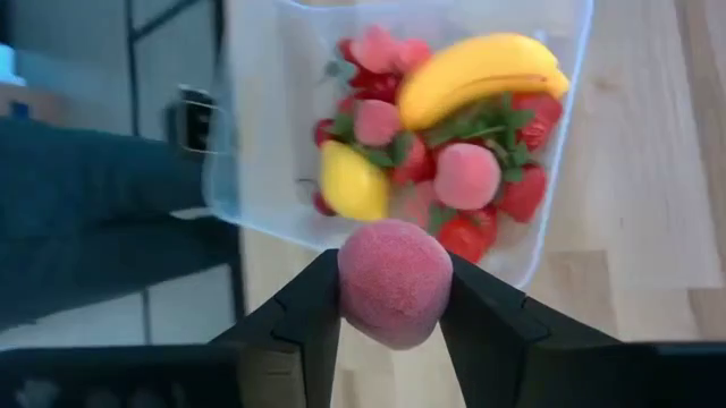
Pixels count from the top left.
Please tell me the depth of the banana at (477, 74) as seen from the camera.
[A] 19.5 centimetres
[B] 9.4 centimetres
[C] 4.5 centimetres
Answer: A
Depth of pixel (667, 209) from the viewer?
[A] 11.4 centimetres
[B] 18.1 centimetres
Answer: B
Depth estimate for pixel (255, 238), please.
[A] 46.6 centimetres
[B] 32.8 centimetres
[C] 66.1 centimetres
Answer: B
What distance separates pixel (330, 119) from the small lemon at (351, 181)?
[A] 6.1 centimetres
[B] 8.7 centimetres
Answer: A
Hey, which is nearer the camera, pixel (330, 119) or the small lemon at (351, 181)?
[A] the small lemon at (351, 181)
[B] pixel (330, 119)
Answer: A
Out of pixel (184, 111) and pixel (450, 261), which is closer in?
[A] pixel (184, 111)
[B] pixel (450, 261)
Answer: B
